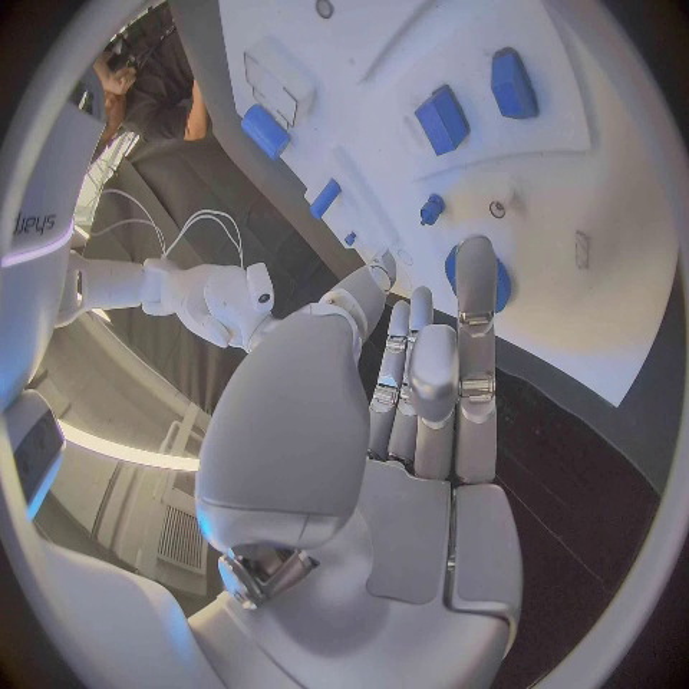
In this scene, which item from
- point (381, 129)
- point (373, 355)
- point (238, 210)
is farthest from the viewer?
point (238, 210)

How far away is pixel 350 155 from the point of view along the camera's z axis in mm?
144

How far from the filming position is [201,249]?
101.4 centimetres

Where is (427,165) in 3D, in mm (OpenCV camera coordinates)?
(51, -92, 98)

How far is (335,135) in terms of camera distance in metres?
0.136

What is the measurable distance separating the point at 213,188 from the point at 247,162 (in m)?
1.080

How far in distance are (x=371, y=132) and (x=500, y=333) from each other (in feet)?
0.576

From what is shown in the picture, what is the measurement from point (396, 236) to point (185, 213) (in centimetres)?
160.5

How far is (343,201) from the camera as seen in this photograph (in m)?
0.212

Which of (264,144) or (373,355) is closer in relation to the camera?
(264,144)

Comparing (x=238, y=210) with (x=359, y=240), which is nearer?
(x=359, y=240)

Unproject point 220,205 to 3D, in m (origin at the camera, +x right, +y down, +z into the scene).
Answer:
(-0.938, -0.827, 1.106)

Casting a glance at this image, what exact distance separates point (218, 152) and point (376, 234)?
170.2 centimetres

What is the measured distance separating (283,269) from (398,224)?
107.3 centimetres

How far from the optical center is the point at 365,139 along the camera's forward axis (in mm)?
118

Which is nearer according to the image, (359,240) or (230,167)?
(359,240)

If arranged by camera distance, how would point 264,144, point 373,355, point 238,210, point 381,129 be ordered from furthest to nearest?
point 238,210 > point 373,355 > point 264,144 > point 381,129

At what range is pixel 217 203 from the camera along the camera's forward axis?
43.32 inches

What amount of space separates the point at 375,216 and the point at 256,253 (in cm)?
127.4

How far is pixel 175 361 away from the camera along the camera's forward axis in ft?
3.585

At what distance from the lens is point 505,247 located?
9.5cm

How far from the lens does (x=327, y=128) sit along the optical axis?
5.29 inches

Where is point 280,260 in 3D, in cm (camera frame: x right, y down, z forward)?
(-41.8, -42.7, 112.3)
